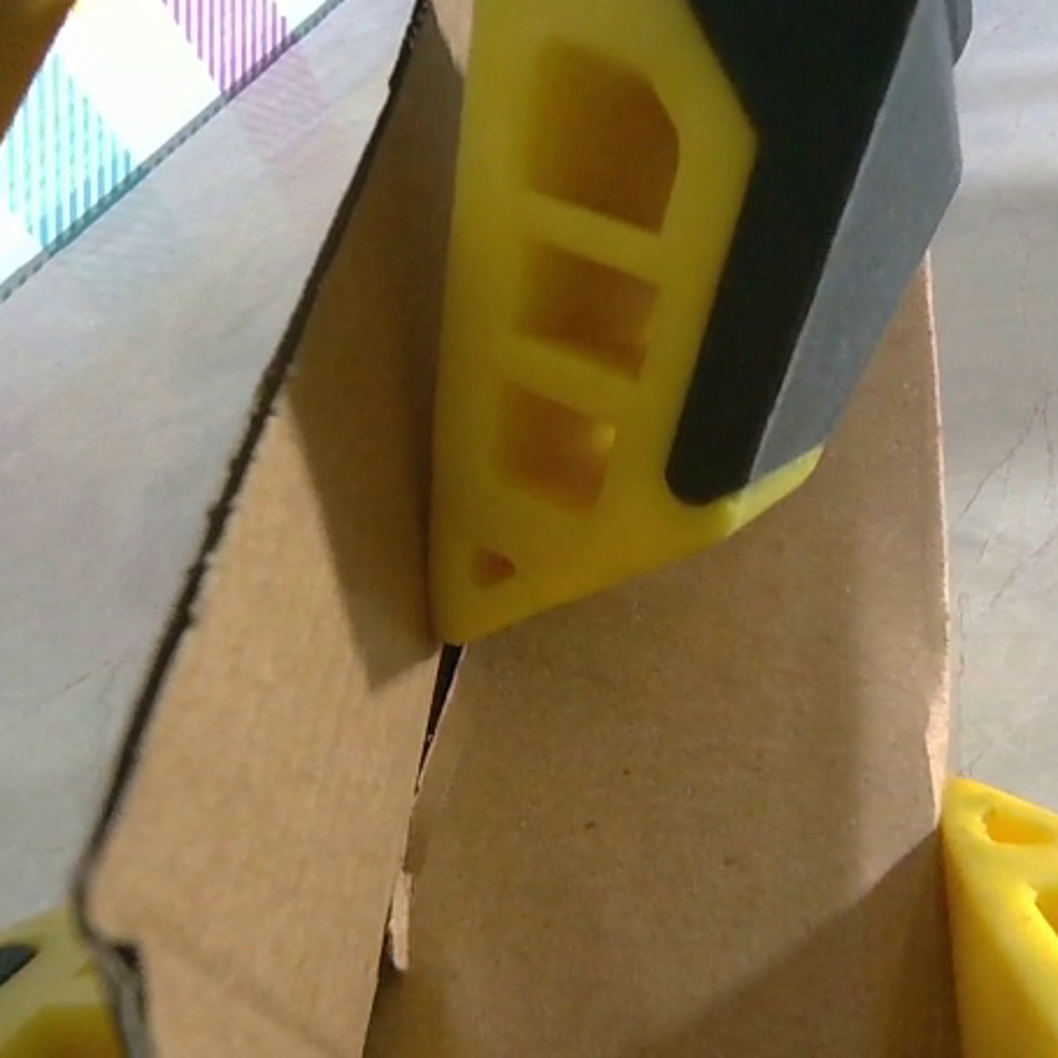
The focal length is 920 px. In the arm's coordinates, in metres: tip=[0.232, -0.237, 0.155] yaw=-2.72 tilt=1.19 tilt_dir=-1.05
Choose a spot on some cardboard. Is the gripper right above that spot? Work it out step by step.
Cardboard: at (677, 847)
Going straight down, the gripper lands at: (654, 848)
Gap right in the image ≈ 0.007 m
Gap up in the image ≈ -0.007 m
Image right, in the arm's axes = (cos(yaw), sin(yaw)) = (cos(-2.72), sin(-2.72)) = (-0.912, -0.409)
Image up, in the arm's axes = (-sin(yaw), cos(yaw)) = (0.409, -0.912)
Move = gap right × image right + gap up × image up = 0.007 × (-0.912, -0.409) + (-0.007) × (0.409, -0.912) = (-0.009, 0.004) m
Target = tip + move = (0.232, -0.237) + (-0.009, 0.004) = (0.223, -0.233) m
Distance to move = √((-0.009)² + 0.004²) = 0.010 m
Lined up (within 0.02 m)? 0.010 < 0.02, so yes
